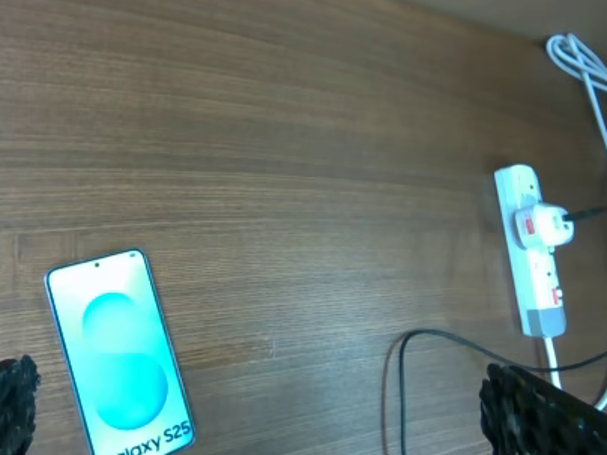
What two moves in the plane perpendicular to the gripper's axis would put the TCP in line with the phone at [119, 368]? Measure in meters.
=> left: 0.100 m; down: 0.167 m
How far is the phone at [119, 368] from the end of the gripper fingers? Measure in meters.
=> ~0.265 m
